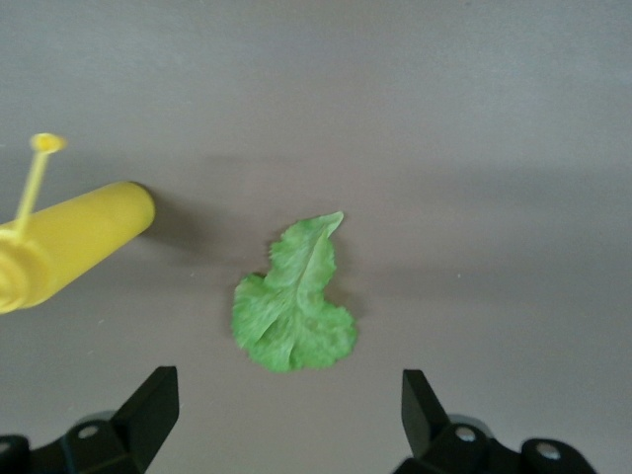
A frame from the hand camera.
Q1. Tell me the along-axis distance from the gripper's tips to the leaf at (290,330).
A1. Roughly 19.4 cm

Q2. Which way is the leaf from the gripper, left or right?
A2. Left

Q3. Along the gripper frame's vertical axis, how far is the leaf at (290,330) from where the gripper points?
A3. 5.0 cm down

